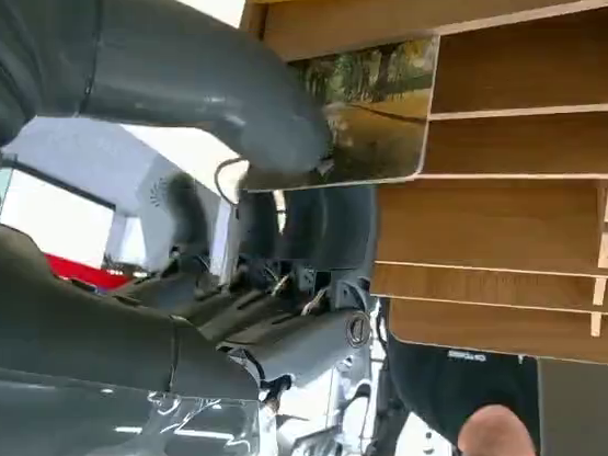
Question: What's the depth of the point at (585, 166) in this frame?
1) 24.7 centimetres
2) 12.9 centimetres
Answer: 2)

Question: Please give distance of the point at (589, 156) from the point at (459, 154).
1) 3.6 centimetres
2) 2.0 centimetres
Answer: 1)

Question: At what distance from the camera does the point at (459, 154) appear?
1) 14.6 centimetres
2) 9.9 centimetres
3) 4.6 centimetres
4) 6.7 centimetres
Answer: 1)

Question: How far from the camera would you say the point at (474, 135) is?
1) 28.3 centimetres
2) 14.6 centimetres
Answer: 2)

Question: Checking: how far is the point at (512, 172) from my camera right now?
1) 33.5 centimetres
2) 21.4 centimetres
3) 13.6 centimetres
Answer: 3)

